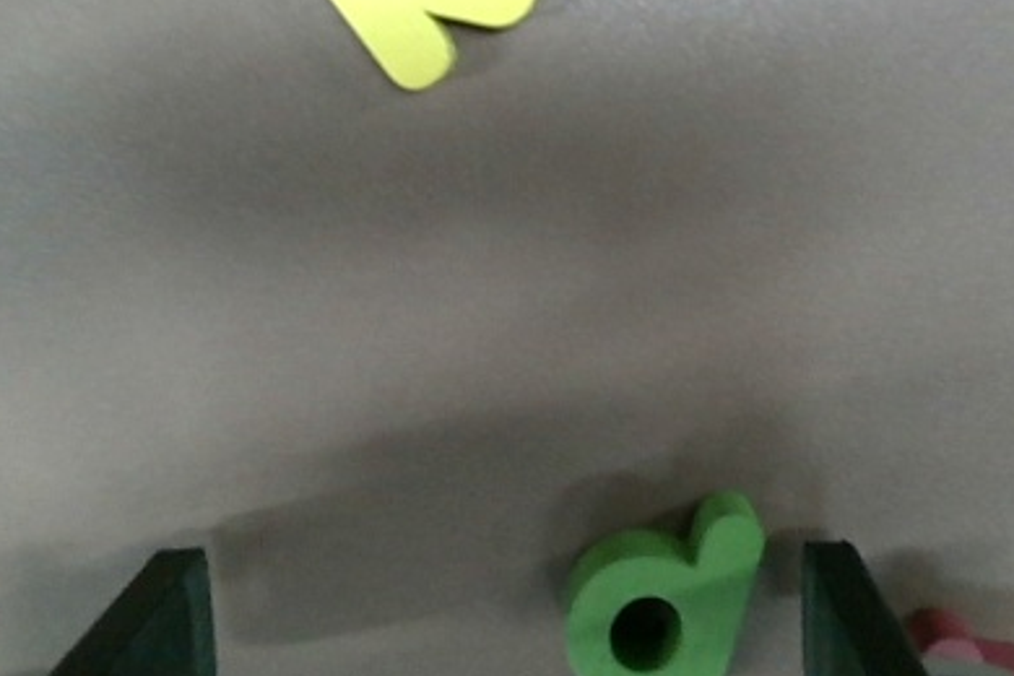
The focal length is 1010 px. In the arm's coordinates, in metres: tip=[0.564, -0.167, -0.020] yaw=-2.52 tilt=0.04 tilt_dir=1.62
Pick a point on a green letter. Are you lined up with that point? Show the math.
Green letter: pixel (666, 612)
Spot straight below the gripper: (508, 562)
Gap right in the picture ≈ 0.024 m
Gap up in the picture ≈ 0.000 m
Picture right, in the arm's axes = (cos(yaw), sin(yaw)) = (cos(-2.52), sin(-2.52)) = (-0.813, -0.582)
Picture up, in the arm's axes = (-sin(yaw), cos(yaw)) = (0.582, -0.813)
Move = gap right * picture right + gap up * picture up = 0.024 * (-0.813, -0.582) + 0.000 * (0.582, -0.813) = (-0.020, -0.014) m
Target = tip + move = (0.564, -0.167) + (-0.020, -0.014) = (0.544, -0.181) m
Length of the move = sqrt((-0.020)^2 + (-0.014)^2) = 0.024 m
Lined up (within 0.02 m)? 0.024 >= 0.02, so no
